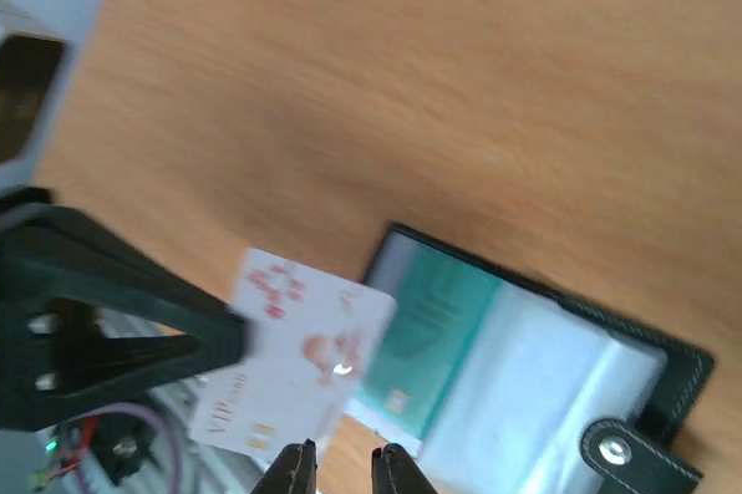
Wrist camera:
Which answer, right or left, is the mistaken side of the gripper where the teal-green credit card at (x=441, y=293) sits in the camera view? Left.
If someone crossed the teal-green credit card at (x=441, y=293) over to the gripper's opposite side, would it move right or left as seen by the camera? Left.
